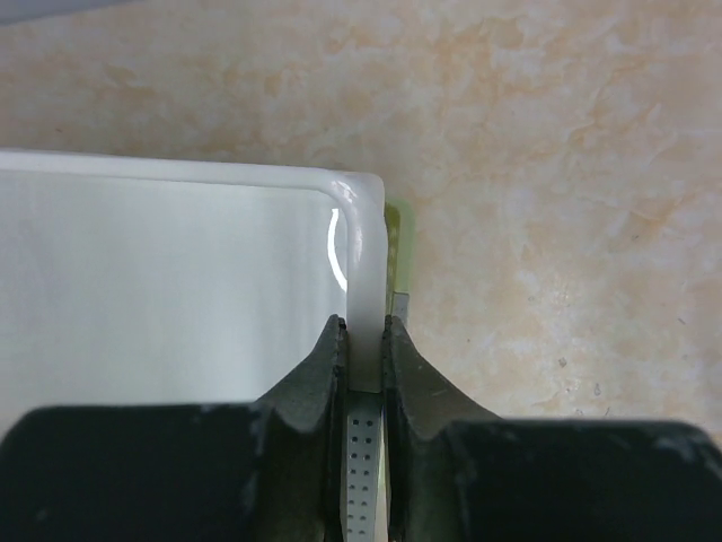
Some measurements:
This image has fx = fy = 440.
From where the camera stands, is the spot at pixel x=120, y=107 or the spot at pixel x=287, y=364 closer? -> spot at pixel x=287, y=364
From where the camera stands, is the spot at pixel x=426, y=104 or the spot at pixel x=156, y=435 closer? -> spot at pixel x=156, y=435
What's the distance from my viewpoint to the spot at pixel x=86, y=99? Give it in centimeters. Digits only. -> 38.7
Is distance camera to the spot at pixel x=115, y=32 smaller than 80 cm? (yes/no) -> Yes.
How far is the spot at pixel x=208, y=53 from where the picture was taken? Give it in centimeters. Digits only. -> 37.8
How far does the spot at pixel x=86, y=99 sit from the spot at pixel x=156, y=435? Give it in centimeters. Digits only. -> 45.5
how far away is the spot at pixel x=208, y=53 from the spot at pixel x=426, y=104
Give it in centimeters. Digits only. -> 19.4
